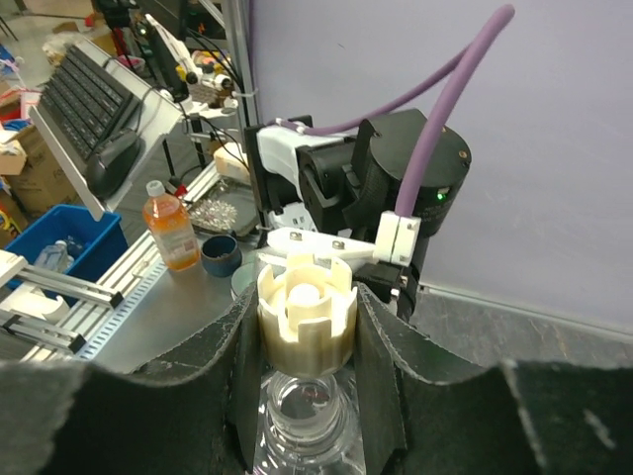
what depth is the surface at (81, 322) at
Reply in plain English.
The camera is 76.1 centimeters from the surface at (81, 322).

The surface at (448, 267) is how far from the camera? Reply in plain English.
82.0 centimeters.

Estimate the camera's range to the cream notched bottle cap at (307, 296). Reply in plain English.
12.0 centimeters from the camera.

Say the depth of the surface at (17, 46). Reply in plain English.
About 395.4 centimeters.

Compute the depth of the surface at (406, 228) in camera coordinates. Reply in plain English.
Roughly 14.6 centimeters.

